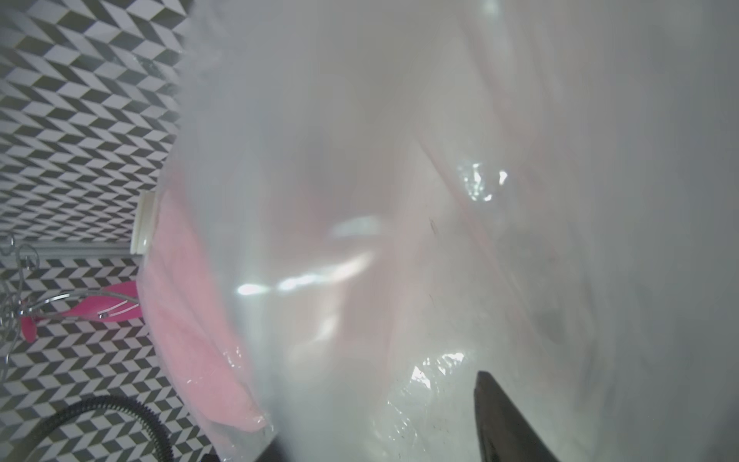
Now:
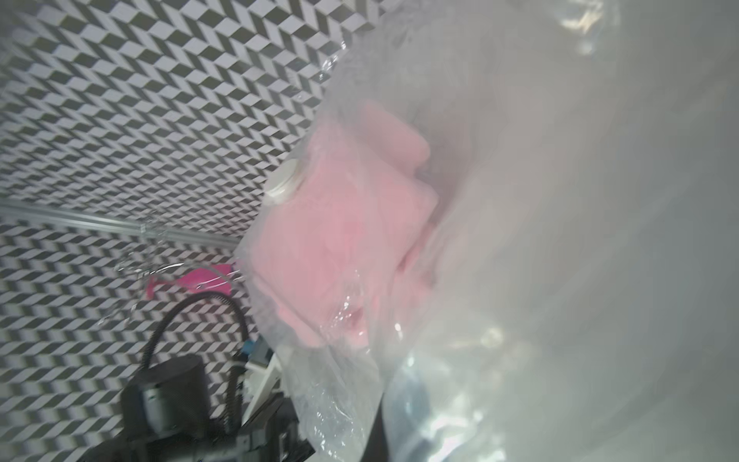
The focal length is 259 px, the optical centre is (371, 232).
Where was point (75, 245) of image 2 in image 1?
out of view
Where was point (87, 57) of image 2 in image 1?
out of view
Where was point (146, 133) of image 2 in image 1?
out of view
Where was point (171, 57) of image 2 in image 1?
out of view
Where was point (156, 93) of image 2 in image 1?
out of view
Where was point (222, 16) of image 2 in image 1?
out of view
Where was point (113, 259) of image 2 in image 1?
out of view
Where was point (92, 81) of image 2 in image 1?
out of view
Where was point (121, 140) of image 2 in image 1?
out of view
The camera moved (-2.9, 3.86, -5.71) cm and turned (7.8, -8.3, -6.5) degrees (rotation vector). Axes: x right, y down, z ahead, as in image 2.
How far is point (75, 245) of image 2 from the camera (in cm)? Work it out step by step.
In image 1: out of view, so can't triangulate
Estimated depth ≈ 64.8 cm
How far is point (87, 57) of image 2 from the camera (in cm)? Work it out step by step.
In image 1: out of view, so can't triangulate
Estimated depth ≈ 38.1 cm
